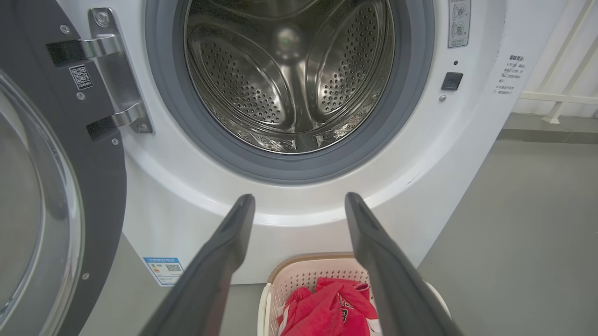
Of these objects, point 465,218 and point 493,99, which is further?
point 465,218

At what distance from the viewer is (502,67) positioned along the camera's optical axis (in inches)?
10.63

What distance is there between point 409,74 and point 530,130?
149.8cm

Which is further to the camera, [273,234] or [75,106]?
[273,234]

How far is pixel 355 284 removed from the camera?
1.581ft

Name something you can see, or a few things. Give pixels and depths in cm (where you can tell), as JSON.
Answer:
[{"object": "glass bowl", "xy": [32, 209]}, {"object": "grey gasket", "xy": [168, 103], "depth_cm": 29.4}, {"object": "washing machine door", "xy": [101, 186], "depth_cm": 24.9}, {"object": "perforated steel drum", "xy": [289, 79], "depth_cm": 64.1}]

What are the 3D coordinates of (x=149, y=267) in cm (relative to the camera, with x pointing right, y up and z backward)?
(-33.5, -20.0, -48.6)

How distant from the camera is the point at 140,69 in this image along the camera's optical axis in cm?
26.9

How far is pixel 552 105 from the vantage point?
1.282m

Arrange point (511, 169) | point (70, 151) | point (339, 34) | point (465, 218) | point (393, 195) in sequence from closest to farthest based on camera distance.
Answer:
point (70, 151), point (393, 195), point (339, 34), point (465, 218), point (511, 169)

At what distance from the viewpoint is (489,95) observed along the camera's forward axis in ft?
0.953

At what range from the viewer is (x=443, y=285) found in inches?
22.83

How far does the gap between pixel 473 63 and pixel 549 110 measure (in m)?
1.658

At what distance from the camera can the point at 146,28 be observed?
24.5 centimetres

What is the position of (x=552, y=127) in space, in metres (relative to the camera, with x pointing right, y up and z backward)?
(1.458, 0.286, -1.246)

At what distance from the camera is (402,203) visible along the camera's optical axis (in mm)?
401

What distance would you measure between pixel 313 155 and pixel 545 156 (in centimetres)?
145.7

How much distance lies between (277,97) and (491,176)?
986 millimetres
